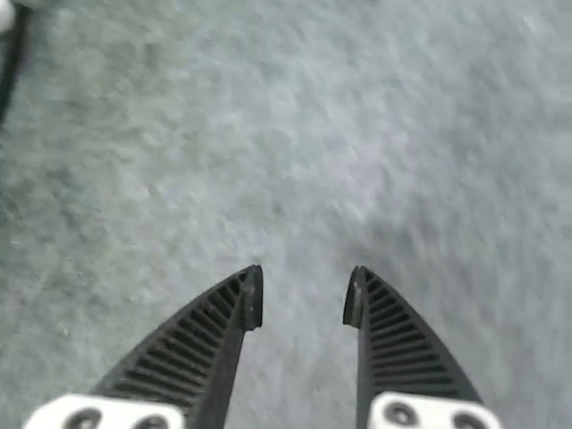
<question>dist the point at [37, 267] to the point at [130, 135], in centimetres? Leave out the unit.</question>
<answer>7.7</answer>
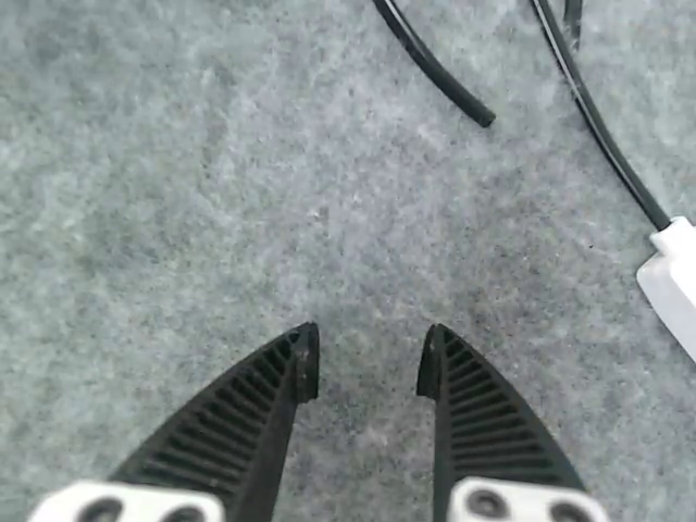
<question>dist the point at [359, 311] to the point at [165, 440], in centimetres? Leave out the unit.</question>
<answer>6.4</answer>
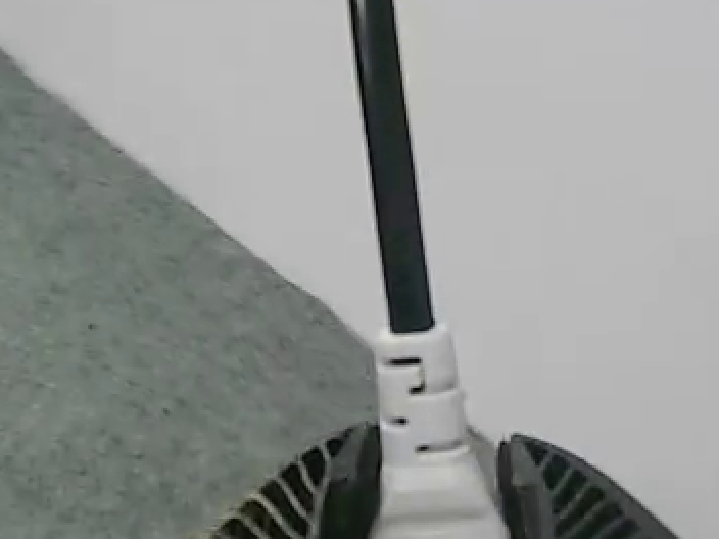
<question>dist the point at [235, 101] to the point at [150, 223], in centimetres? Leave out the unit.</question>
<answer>9.5</answer>
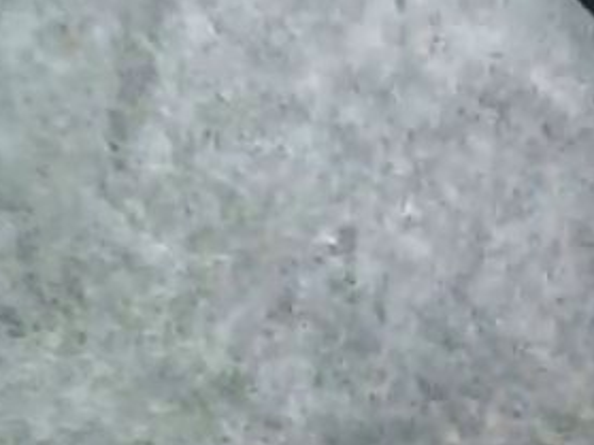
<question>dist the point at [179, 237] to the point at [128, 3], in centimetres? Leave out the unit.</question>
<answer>3.2</answer>
